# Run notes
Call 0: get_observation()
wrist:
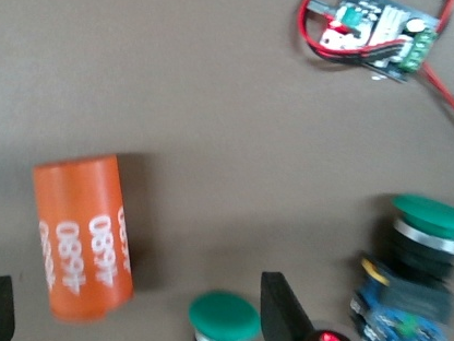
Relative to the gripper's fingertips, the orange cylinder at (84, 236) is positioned 3 cm to the left, 0 cm up and 5 cm forward.
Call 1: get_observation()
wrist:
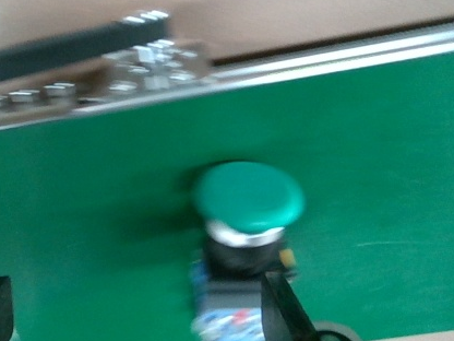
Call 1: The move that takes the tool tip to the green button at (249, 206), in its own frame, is 4 cm to the right, 3 cm up and 1 cm forward.
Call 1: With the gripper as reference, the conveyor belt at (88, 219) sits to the left.
